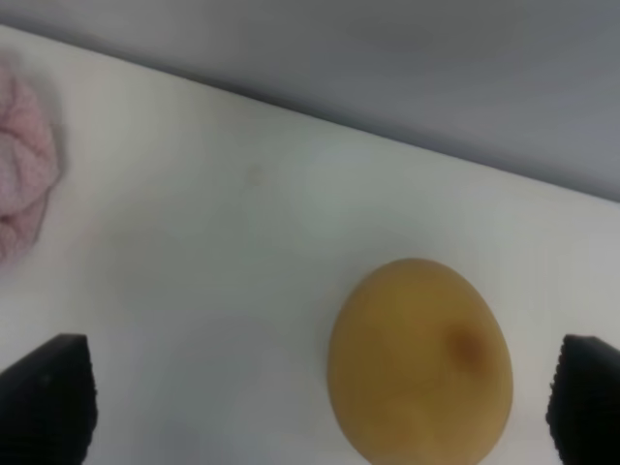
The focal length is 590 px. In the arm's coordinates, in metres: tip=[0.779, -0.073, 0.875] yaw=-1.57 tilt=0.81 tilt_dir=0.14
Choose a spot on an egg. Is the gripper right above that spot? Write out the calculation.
Egg: pixel (420, 370)
Going straight down, the gripper lands at: (345, 415)
Gap right in the picture ≈ 0.023 m
Gap up in the picture ≈ 0.011 m
Picture right, in the arm's axes = (cos(yaw), sin(yaw)) = (cos(-1.57), sin(-1.57)) = (0.001, -1.000)
Picture up, in the arm's axes = (-sin(yaw), cos(yaw)) = (1.000, 0.001)
Move = gap right × picture right + gap up × picture up = 0.023 × (0.001, -1.000) + 0.011 × (1.000, 0.001) = (0.011, -0.023) m
Goal = tip + move = (0.779, -0.073) + (0.011, -0.023) = (0.790, -0.096) m
Length of the move = √(0.011² + (-0.023)²) = 0.025 m
Lined up (within 0.02 m)? 0.025 ≥ 0.02, so no
